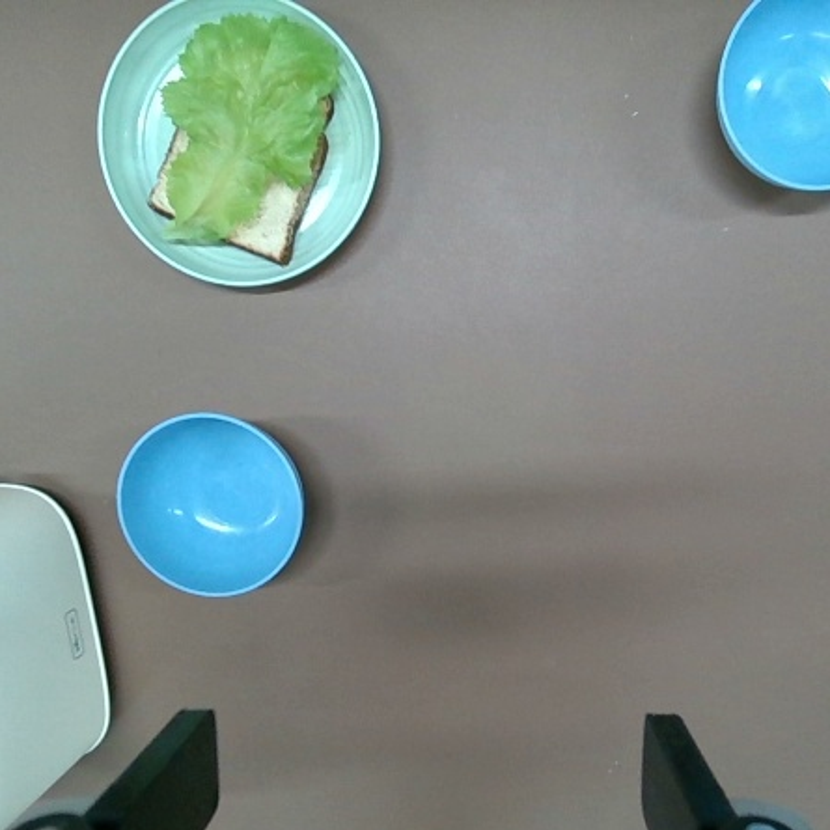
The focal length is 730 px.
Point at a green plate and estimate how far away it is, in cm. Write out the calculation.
Position in the image: (135, 129)
Edge pixels: (99, 143), (379, 143)
Size in pixels = 379 - 99 = 280 px
Actual size ≈ 19.8 cm
Distance = focal length * actual size / size in pixels = 730 * 19.8 / 280 = 51.6 cm
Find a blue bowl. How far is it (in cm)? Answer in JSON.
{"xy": [823, 79], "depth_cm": 49.2}
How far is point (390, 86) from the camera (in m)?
0.512
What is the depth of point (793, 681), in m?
0.575
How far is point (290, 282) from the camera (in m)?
0.538
